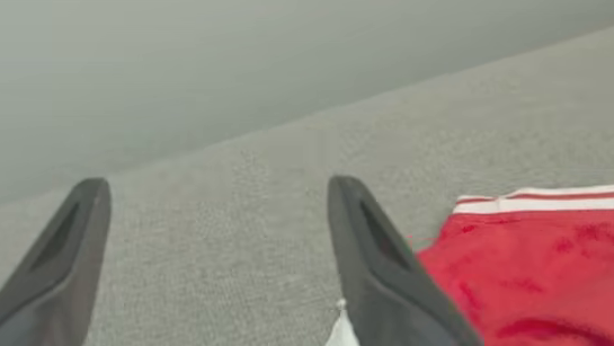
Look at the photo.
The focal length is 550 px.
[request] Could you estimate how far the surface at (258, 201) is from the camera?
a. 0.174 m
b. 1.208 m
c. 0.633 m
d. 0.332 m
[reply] d
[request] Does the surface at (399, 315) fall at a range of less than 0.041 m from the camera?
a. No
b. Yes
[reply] a
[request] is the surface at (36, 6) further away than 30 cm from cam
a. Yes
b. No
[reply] a
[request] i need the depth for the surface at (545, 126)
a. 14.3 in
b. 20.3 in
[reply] a
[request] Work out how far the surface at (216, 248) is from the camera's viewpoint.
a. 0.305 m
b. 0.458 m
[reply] a
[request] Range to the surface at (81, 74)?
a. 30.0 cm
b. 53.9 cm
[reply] b
